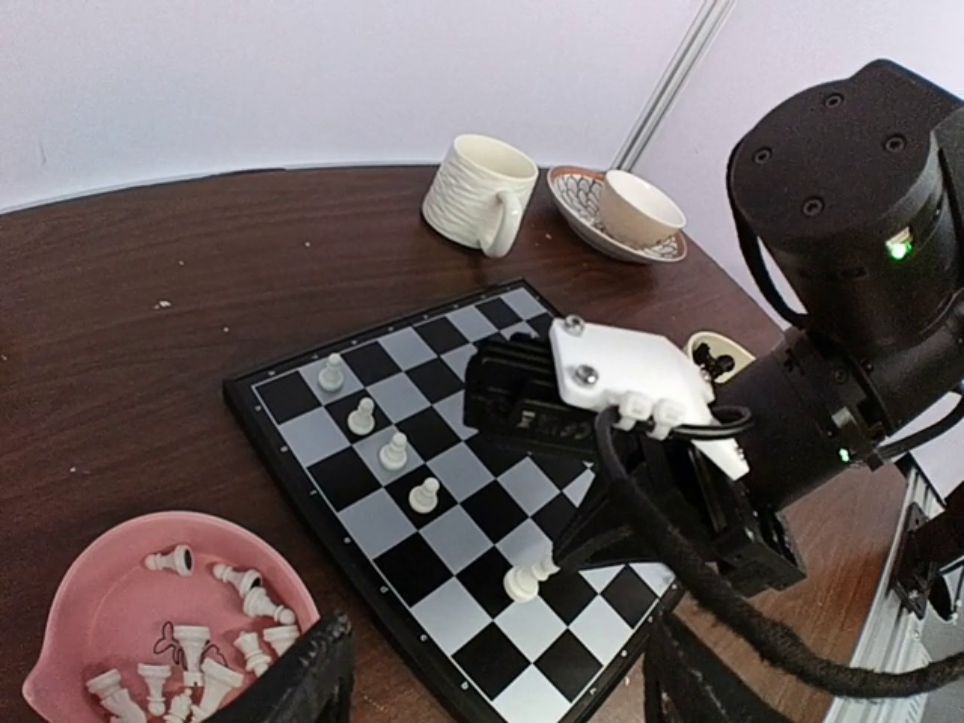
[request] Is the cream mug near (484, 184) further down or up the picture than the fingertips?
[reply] up
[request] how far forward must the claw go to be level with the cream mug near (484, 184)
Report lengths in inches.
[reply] 16.2 in
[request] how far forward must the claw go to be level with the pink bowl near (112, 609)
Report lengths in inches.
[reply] 2.0 in
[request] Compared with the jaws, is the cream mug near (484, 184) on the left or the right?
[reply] left
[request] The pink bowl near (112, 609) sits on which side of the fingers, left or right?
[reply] left
